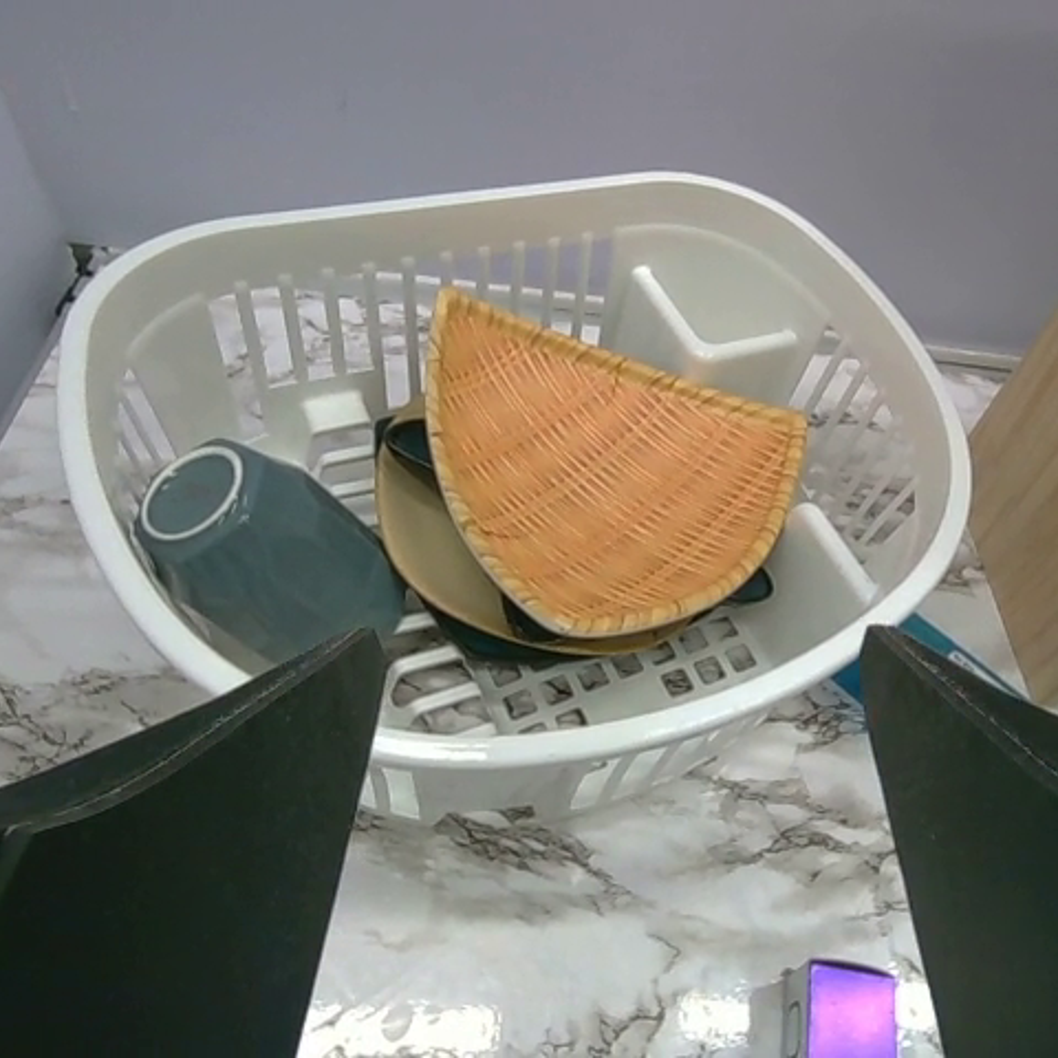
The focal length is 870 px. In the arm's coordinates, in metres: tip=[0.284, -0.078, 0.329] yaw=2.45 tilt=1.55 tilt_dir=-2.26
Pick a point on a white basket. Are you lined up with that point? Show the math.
White basket: pixel (230, 329)
Going straight down, the gripper lands at: (511, 1007)
Offset right in the image ≈ -0.193 m
Offset up in the image ≈ 0.309 m
Image right, in the arm's axes = (cos(yaw), sin(yaw)) = (cos(2.45), sin(2.45)) = (-0.770, 0.638)
Image up, in the arm's axes = (-sin(yaw), cos(yaw)) = (-0.638, -0.770)
Move = offset right · image right + offset up · image up = -0.193 · (-0.770, 0.638) + 0.309 · (-0.638, -0.770) = (-0.049, -0.361) m
Goal = tip + move = (0.284, -0.078) + (-0.049, -0.361) = (0.235, -0.439) m
Distance to move = √((-0.049)² + (-0.361)²) = 0.364 m
Lined up (within 0.02 m)? 0.364 ≥ 0.02, so no
